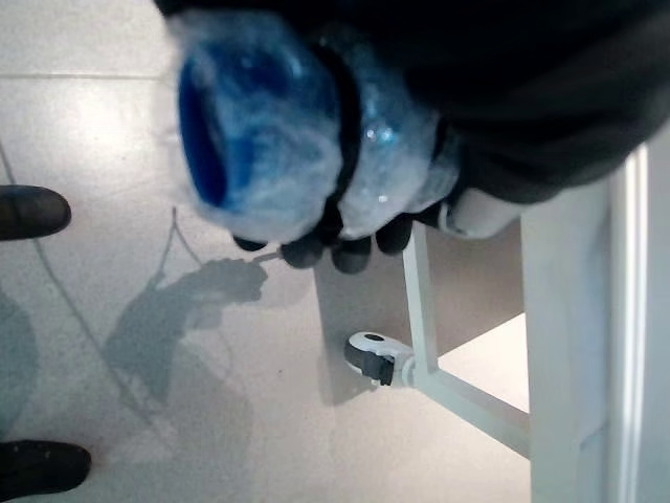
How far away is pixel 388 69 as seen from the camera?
0.07 meters

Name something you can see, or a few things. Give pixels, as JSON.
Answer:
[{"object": "caster", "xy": [372, 357]}]

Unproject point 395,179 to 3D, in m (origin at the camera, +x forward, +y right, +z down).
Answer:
(0.086, 0.014, -0.024)

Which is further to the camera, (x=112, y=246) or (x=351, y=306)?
(x=351, y=306)

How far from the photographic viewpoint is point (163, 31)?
499 millimetres

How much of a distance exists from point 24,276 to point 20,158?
0.15m

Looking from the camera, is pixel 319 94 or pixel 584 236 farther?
pixel 584 236

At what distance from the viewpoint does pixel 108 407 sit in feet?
1.65

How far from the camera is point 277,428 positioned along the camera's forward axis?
658 millimetres

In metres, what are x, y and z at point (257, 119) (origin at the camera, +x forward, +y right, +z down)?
(0.074, -0.019, -0.034)

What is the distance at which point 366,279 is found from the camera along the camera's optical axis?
0.73m

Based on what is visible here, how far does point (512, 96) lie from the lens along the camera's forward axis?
7.6cm

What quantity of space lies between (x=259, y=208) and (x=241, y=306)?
0.55 metres

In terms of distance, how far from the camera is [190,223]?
0.53 m

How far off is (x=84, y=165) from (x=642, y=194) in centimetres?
60.4

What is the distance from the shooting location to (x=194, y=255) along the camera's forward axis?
0.54m

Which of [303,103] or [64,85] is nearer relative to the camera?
[303,103]

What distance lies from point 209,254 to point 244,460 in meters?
0.40
